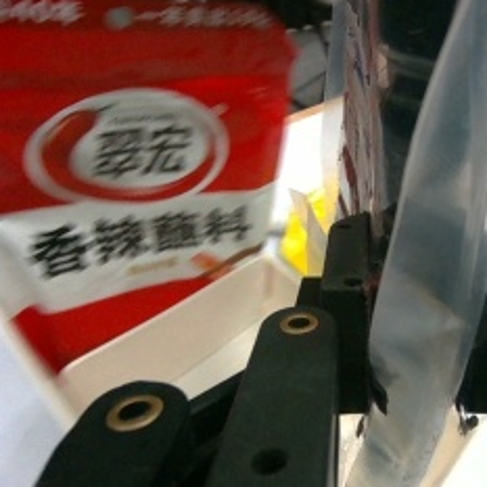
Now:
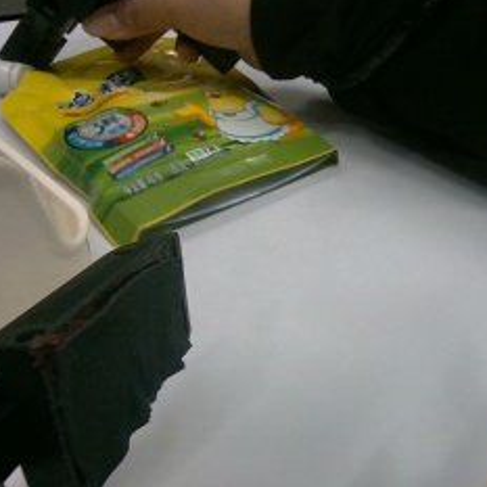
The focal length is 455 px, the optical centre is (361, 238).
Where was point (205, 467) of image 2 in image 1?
out of view
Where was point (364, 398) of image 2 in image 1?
out of view
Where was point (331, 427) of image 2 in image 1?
out of view
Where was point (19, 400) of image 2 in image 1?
on the gripper
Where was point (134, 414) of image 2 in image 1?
on the gripper
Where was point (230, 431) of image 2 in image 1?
out of view
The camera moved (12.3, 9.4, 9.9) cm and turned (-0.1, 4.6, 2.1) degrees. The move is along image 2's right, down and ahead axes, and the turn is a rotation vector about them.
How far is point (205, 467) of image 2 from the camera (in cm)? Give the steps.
Match in image 1: out of view, so can't triangulate
Estimated depth ≈ 14.2 cm
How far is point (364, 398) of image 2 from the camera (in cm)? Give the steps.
Match in image 1: out of view, so can't triangulate
Estimated depth ≈ 16.7 cm
